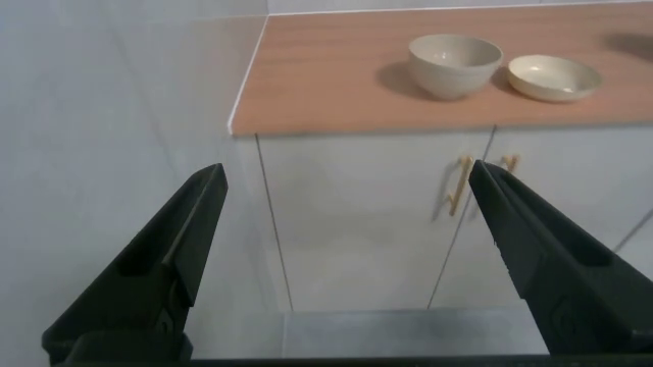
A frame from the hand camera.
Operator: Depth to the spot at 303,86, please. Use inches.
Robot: about 22.1 in
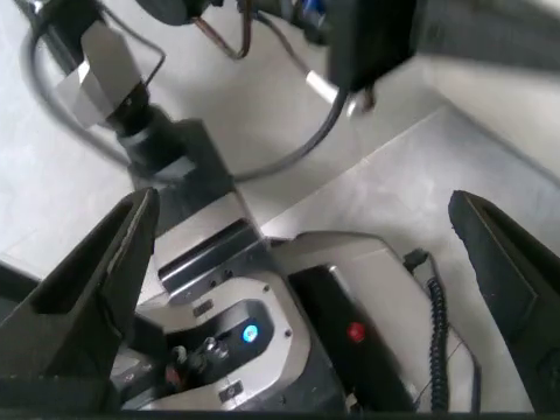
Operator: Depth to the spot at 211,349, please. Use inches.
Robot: about 21.3 in
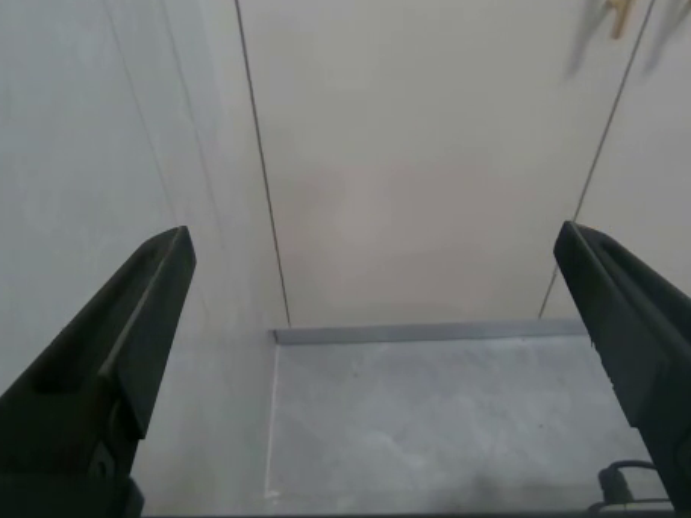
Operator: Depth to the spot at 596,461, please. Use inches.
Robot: about 28.2 in
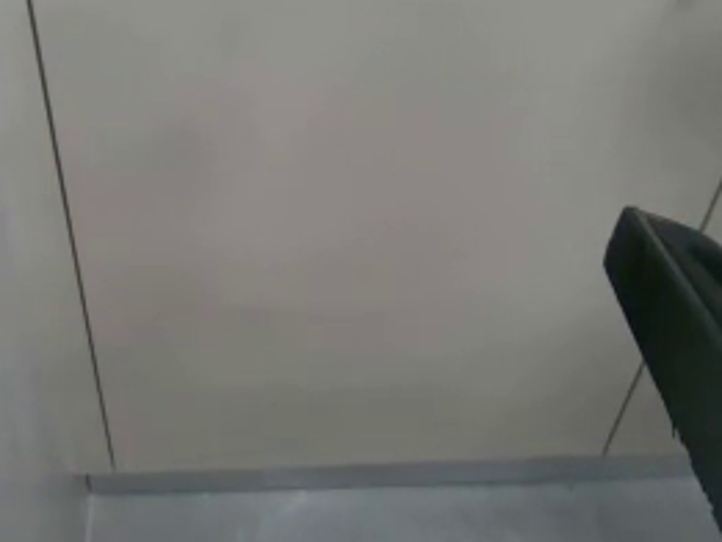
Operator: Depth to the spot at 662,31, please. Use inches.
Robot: about 19.2 in
